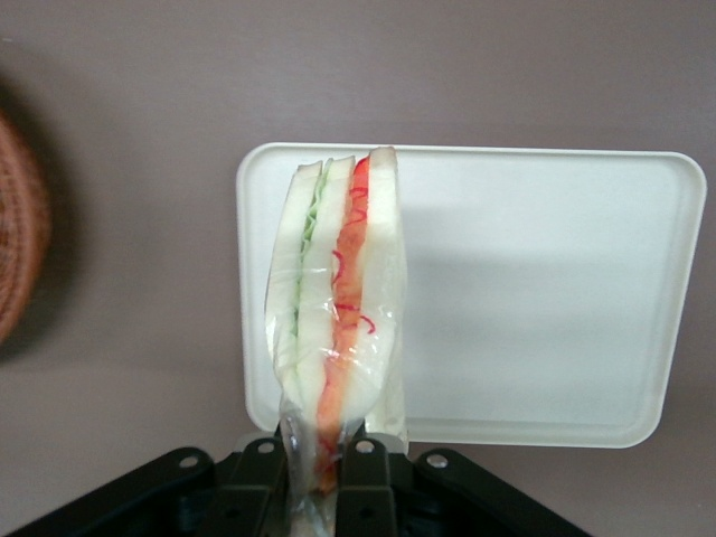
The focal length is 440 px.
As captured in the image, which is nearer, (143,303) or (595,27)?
(595,27)

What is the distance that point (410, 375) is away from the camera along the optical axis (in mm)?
396

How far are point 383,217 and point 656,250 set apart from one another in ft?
1.006

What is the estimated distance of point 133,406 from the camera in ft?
1.370

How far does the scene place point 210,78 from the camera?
13.72 inches

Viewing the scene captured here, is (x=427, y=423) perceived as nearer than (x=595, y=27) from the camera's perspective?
No

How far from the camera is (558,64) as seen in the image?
13.28 inches

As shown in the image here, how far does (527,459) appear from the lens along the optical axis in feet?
1.357

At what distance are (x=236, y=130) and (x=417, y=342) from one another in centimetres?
23.9

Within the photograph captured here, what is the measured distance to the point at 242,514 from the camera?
85mm

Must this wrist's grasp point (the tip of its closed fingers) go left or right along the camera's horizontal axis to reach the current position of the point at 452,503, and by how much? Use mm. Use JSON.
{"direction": "right", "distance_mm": 33}

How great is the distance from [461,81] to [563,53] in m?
0.080

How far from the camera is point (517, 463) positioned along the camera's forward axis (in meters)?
0.415

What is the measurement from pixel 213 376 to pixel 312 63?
0.951ft

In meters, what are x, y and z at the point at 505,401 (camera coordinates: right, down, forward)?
(0.133, 0.117, 0.400)

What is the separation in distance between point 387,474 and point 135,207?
35.1 cm

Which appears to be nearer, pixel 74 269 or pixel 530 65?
pixel 530 65

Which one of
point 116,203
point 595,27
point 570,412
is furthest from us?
point 570,412

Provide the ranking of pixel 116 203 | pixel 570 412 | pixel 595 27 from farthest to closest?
pixel 570 412 → pixel 116 203 → pixel 595 27

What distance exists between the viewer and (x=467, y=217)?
36.5cm

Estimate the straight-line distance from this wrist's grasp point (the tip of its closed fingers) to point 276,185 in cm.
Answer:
24.4

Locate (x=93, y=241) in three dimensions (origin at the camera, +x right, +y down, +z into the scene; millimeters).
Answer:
(-236, -29, 380)

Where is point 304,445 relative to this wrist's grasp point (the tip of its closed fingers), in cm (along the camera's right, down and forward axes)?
(-0.5, -0.1, -3.3)

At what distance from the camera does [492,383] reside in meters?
0.396

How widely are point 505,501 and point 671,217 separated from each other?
1.192 ft

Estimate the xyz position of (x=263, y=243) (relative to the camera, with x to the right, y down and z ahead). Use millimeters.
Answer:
(-84, -27, 375)

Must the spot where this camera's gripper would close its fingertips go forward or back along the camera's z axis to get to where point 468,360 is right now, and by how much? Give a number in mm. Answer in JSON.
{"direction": "forward", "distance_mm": 228}
